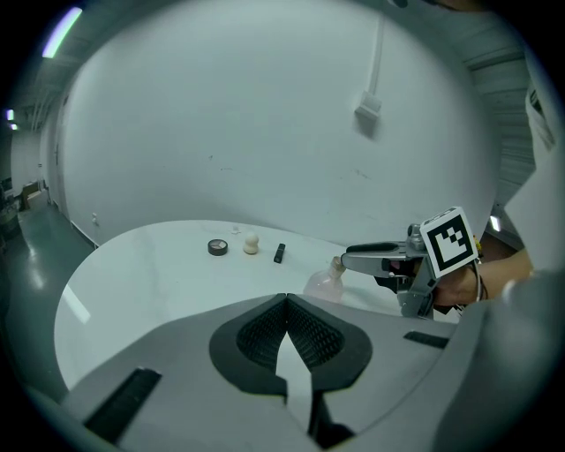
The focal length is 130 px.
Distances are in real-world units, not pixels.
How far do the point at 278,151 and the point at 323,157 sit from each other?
0.549 feet

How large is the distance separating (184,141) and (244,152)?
0.276 meters

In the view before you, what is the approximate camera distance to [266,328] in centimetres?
7.2

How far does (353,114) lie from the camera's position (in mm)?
383

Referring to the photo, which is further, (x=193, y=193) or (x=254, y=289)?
(x=193, y=193)

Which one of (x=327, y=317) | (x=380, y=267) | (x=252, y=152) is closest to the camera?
(x=327, y=317)

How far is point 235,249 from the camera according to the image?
1.150ft

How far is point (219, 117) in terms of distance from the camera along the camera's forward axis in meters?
0.390

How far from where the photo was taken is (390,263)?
0.512ft

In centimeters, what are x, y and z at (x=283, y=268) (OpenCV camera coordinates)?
(-0.3, 11.1, 34.0)

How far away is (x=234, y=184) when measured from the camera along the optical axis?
48.9 cm

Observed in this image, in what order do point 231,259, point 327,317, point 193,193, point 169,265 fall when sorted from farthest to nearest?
1. point 193,193
2. point 231,259
3. point 169,265
4. point 327,317

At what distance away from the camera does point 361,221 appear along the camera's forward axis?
0.548 metres

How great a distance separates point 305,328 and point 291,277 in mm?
252

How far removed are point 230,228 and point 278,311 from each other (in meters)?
0.408

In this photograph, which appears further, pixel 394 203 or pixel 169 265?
pixel 394 203

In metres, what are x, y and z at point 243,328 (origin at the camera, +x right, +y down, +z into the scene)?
(-0.021, 0.052, 0.057)

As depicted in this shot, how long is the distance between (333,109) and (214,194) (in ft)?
1.862

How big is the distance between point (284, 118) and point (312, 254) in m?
0.495

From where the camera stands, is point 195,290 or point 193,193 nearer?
point 195,290

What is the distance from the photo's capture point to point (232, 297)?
222 millimetres

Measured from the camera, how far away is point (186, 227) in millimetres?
365

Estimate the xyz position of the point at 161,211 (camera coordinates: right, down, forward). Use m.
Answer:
(-0.616, -0.076, 0.526)
